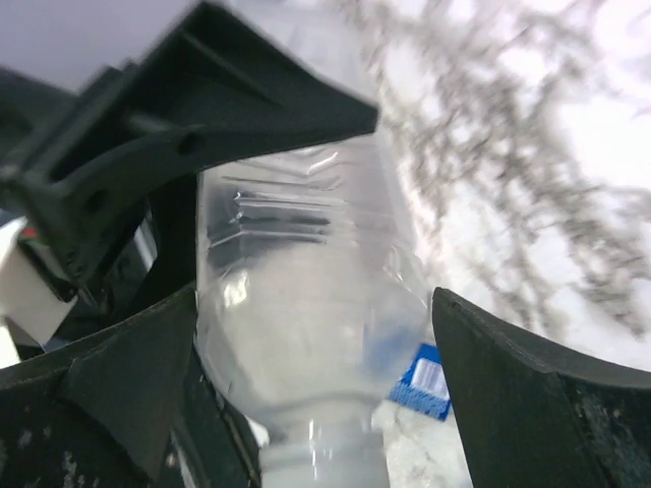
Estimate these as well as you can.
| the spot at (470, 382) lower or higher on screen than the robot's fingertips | lower |
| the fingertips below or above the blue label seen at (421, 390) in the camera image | above |
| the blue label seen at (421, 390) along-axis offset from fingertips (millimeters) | 45 |
